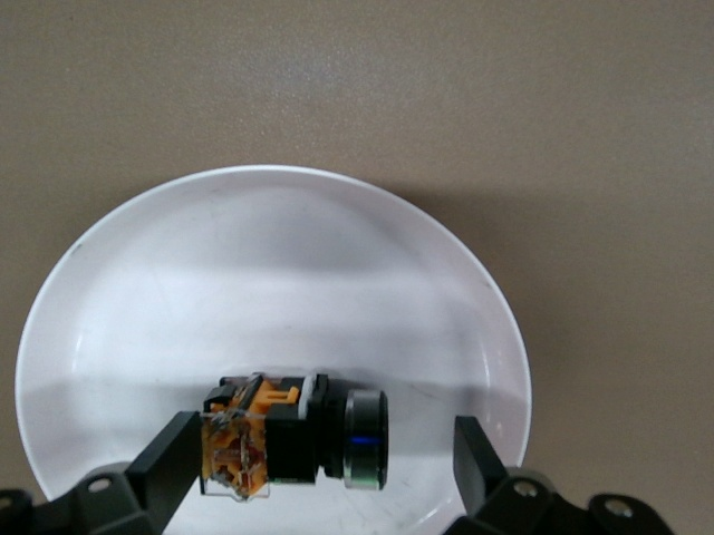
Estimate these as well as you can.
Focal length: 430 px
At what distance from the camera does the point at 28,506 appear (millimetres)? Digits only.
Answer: 102
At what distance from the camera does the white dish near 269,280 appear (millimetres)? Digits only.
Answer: 163
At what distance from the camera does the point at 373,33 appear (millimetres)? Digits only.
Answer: 144
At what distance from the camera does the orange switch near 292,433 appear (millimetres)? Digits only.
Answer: 145
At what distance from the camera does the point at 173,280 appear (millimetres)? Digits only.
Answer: 162
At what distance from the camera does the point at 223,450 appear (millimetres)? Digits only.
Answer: 150
